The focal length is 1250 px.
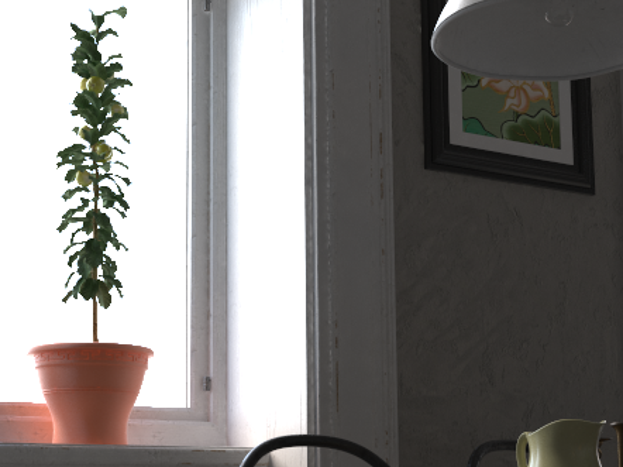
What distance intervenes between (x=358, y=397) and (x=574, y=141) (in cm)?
94

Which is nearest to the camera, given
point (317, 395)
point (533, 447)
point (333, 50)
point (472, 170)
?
point (533, 447)

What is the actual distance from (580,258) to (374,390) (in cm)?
73

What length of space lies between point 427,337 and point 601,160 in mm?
739

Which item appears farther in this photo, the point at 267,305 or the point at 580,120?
the point at 580,120

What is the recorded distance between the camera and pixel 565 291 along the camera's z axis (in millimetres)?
3045

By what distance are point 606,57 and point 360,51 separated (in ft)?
2.92

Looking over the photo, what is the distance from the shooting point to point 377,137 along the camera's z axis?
9.18 ft

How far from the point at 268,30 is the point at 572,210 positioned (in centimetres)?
87

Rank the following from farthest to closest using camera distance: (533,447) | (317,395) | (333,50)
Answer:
(333,50) > (317,395) > (533,447)

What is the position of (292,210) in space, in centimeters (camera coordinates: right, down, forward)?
(-4, -5, 274)

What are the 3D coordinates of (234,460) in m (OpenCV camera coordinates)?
(-0.17, 0.49, 2.67)

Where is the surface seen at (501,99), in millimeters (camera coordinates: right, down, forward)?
(455, -320, 3039)

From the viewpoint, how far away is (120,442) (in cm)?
258

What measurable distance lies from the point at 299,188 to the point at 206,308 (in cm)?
43

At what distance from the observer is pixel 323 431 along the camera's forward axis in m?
2.59

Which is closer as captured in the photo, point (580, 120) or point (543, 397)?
point (543, 397)

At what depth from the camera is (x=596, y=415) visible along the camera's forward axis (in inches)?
119

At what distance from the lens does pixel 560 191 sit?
3094mm

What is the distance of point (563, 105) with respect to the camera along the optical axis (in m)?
3.14

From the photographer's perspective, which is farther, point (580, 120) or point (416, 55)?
point (580, 120)

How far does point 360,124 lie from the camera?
109 inches

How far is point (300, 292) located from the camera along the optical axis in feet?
8.76
